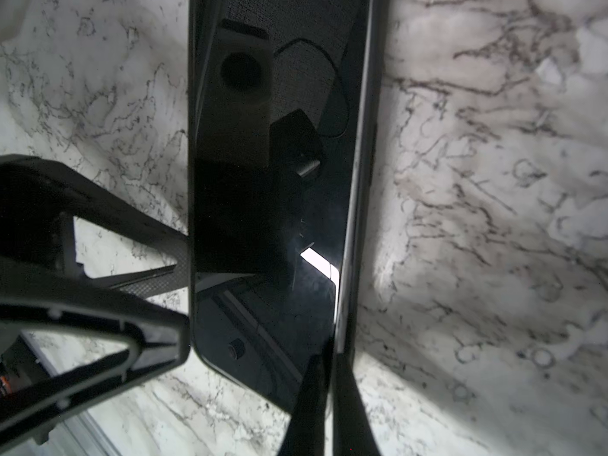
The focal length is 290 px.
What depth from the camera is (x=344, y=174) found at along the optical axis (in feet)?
0.303

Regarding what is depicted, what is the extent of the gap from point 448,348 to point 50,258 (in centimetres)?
16.1

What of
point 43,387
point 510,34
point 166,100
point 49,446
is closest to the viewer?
point 510,34

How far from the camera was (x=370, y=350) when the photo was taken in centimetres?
10.7

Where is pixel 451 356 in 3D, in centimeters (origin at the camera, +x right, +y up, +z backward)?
(4.7, -3.8, -9.1)

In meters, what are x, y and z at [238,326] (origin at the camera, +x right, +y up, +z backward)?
(-0.027, -0.039, -0.130)

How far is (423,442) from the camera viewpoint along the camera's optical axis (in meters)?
0.103

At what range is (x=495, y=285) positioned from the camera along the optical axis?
0.263 ft

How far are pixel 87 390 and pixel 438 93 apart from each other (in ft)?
0.427

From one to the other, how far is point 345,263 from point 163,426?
171mm

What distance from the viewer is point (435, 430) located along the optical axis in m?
0.100

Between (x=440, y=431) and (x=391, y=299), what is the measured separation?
0.148ft

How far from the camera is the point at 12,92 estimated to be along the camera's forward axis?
21.5 centimetres

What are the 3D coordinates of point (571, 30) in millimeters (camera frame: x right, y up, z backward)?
(63, 44, -60)

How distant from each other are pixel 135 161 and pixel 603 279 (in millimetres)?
190

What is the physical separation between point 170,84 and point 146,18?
0.030 meters

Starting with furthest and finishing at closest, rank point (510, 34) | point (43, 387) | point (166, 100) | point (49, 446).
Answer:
point (49, 446) > point (166, 100) > point (43, 387) > point (510, 34)

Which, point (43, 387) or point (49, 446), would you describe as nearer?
point (43, 387)

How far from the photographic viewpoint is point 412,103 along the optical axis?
0.081m

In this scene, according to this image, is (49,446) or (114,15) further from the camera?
(49,446)

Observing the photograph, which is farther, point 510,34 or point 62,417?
point 62,417

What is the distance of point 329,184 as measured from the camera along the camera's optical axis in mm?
96

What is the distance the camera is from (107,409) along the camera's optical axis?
232mm
